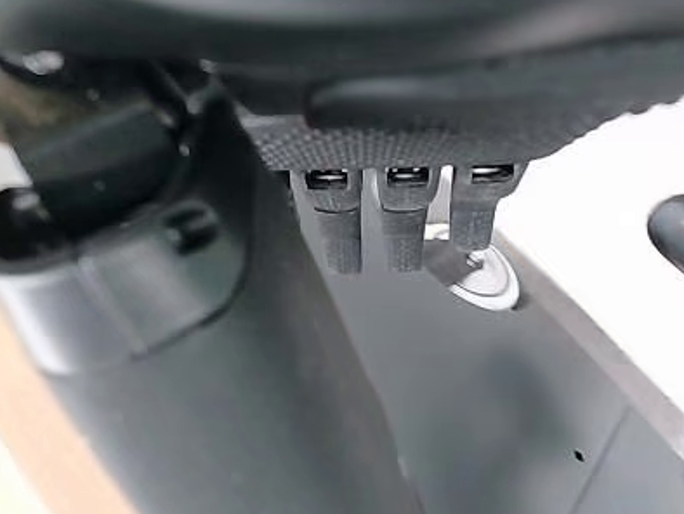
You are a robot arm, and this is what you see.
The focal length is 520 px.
For this image, determine the depth of pixel (679, 197).
=> 53.1 cm from the camera.
For this image, determine the depth of pixel (151, 181).
=> 5.9 cm from the camera.
For this image, determine the depth of pixel (7, 438).
=> 30.7 cm from the camera.
